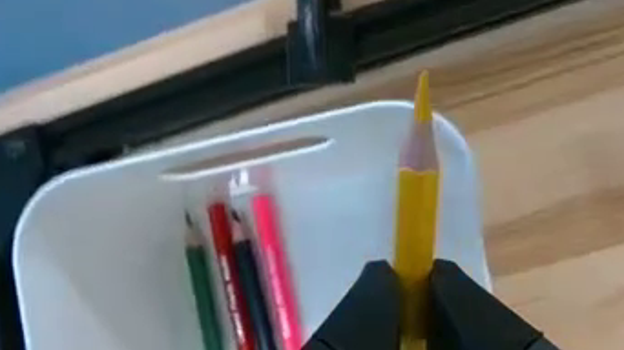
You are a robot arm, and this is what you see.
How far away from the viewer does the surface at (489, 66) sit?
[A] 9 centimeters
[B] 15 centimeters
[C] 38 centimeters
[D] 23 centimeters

[D] 23 centimeters

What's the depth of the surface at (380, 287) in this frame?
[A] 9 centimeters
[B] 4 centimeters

[A] 9 centimeters

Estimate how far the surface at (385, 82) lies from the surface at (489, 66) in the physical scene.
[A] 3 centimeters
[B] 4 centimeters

[B] 4 centimeters

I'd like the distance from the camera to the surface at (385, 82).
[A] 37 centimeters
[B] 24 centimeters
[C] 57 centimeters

[B] 24 centimeters

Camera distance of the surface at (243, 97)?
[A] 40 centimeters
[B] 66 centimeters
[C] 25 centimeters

[C] 25 centimeters

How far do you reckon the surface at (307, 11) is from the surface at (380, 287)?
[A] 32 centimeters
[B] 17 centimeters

[B] 17 centimeters

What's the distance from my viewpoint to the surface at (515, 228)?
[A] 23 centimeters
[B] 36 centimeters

[A] 23 centimeters

